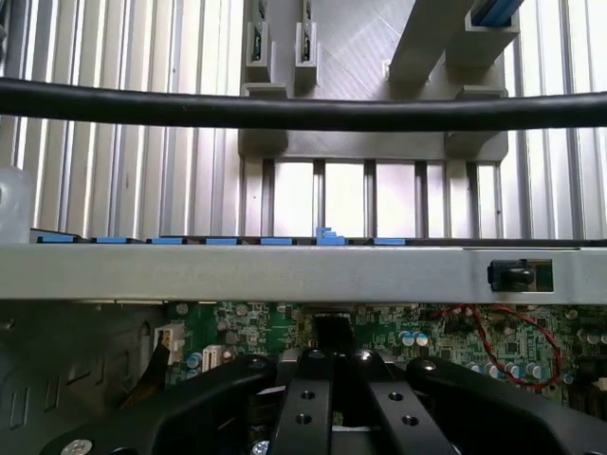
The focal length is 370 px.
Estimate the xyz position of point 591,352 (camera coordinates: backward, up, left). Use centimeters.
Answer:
(-25.3, -8.3, -19.8)

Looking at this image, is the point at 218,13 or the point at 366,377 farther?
the point at 218,13

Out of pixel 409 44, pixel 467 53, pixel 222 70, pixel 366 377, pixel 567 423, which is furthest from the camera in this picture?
pixel 222 70

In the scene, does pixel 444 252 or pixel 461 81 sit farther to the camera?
pixel 461 81

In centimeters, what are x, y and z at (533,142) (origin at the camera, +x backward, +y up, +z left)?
(-29.3, 7.1, -18.3)

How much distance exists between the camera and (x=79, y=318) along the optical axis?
0.17 metres

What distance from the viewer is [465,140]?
0.27 meters

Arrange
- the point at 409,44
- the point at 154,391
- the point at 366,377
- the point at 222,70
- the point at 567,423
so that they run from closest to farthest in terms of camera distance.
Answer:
the point at 567,423 < the point at 366,377 < the point at 154,391 < the point at 409,44 < the point at 222,70

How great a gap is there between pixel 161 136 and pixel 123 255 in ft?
0.68

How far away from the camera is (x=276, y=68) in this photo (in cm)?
29.0

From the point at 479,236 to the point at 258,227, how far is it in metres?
0.17

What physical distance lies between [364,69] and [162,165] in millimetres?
175

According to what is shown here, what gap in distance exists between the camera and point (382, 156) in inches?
11.34

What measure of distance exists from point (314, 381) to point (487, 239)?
22.0 centimetres

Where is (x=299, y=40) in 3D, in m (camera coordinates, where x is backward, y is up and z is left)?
(-0.270, 0.140, 0.003)

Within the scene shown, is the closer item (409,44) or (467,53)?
(409,44)

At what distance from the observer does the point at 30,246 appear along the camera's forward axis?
0.11 metres

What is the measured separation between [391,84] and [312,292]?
0.23m

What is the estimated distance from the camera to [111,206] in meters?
0.28

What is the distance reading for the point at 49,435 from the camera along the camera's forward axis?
0.510 feet

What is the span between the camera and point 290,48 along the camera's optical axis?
291mm

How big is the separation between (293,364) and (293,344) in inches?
5.84

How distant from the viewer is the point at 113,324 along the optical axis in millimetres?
205
